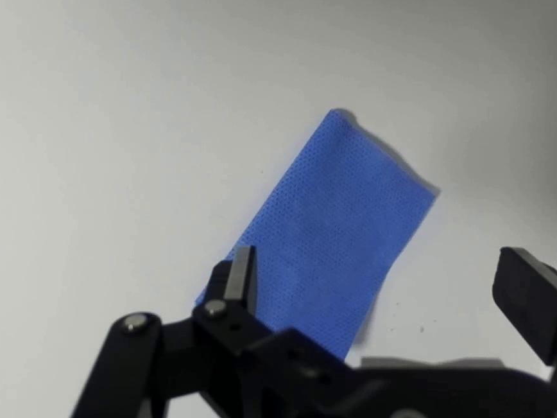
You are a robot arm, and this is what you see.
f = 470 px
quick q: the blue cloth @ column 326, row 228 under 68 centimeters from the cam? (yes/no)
Yes.

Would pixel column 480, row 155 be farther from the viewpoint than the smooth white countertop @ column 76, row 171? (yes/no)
Yes.

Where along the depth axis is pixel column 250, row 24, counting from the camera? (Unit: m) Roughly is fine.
0.35 meters.

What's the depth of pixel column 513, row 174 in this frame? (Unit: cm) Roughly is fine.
45 centimeters.

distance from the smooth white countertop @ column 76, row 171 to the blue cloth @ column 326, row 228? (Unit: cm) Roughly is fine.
19 centimeters.

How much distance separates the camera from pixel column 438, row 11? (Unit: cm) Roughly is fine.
40 centimeters.

